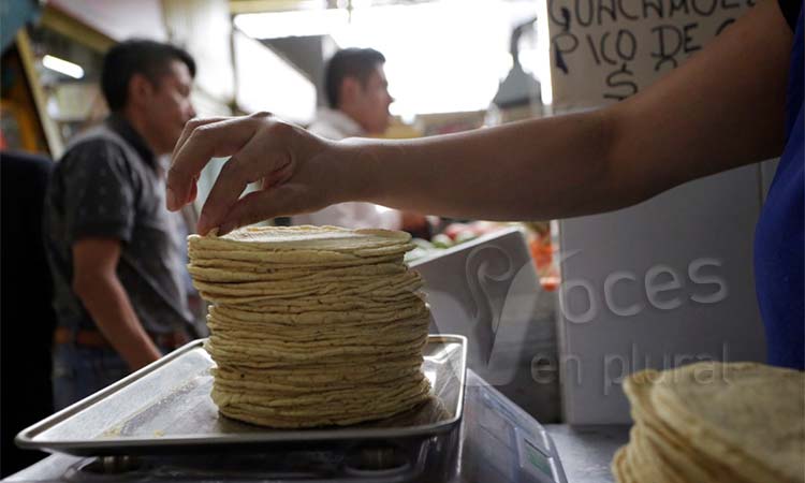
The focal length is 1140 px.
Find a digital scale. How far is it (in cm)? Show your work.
Position in the image: (374, 460)
Edges: (9, 478), (550, 443)
Size in pixels = √((550 − 9)² + (478 − 443)²) = 542 px
True size ≈ 34.1 cm
Depth = focal length × true size / size in pixels = 1140 × 34.1 / 542 = 71.7 cm
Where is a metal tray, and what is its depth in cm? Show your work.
Position in the image: (200, 425)
Edges: (16, 438), (460, 393)
Size in pixels = √((460 − 16)² + (438 − 393)²) = 446 px
True size ≈ 29.9 cm
Depth = focal length × true size / size in pixels = 1140 × 29.9 / 446 = 76.4 cm
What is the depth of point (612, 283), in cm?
102.0
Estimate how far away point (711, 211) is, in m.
1.004
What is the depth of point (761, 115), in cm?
82.3
